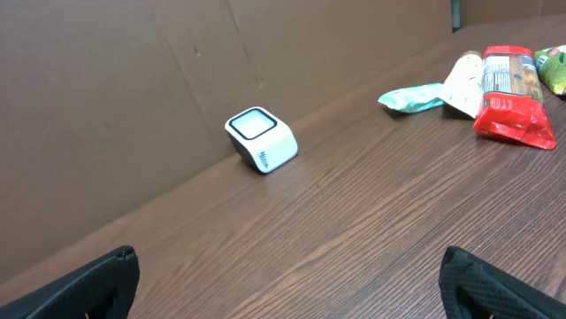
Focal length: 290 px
**Question:** How far are the pincers' tips from the red-ended packet @ (x=511, y=118) (millimetres)? Reply in plain English.
**Answer:** 405 mm away.

